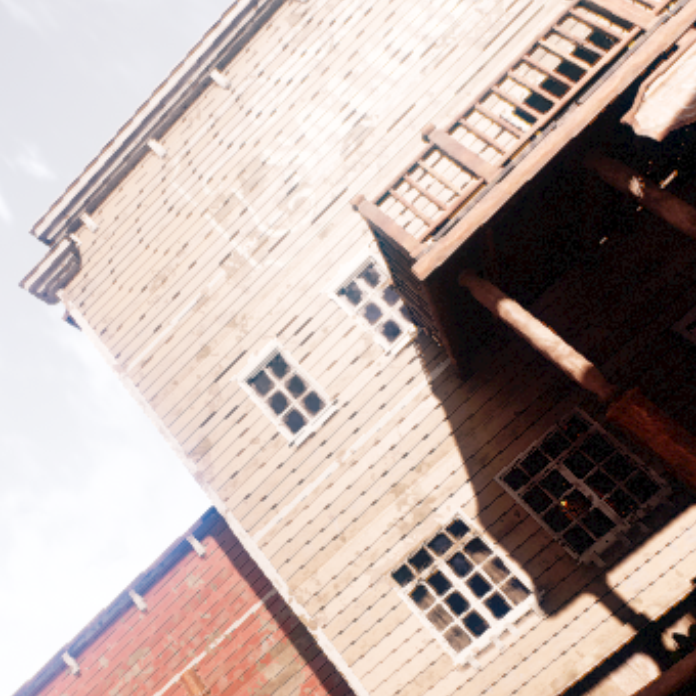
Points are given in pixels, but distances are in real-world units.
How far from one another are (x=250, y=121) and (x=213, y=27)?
2.10 m

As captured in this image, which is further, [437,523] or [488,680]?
[437,523]

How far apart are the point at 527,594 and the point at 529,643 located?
0.64 metres

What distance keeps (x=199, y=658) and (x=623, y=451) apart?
28.1ft

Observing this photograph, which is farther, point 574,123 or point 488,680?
point 488,680

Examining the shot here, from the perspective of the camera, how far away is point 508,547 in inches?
342

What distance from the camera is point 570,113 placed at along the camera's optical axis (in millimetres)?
6999

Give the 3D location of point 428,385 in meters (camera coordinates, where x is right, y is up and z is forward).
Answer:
(1.10, -0.62, 9.82)

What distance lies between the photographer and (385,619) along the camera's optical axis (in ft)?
28.6

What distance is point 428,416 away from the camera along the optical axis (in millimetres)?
9655

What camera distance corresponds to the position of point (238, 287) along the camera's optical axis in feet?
37.3

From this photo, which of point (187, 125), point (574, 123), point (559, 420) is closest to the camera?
point (574, 123)

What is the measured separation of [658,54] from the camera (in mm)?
6974

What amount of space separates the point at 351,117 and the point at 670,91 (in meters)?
6.08

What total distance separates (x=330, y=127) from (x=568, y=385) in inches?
234

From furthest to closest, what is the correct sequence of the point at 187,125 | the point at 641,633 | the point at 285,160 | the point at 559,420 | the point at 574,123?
the point at 187,125 → the point at 285,160 → the point at 559,420 → the point at 641,633 → the point at 574,123

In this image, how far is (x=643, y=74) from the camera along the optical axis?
22.9ft

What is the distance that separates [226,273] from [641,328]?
6355mm

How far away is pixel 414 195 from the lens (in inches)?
435

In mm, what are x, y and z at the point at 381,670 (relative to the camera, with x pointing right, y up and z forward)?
(455, -4389, 8460)

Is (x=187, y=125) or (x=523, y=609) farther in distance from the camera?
(x=187, y=125)

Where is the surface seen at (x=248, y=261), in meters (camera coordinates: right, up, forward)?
(-1.77, 1.41, 11.50)

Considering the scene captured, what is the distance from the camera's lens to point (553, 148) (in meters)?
6.91
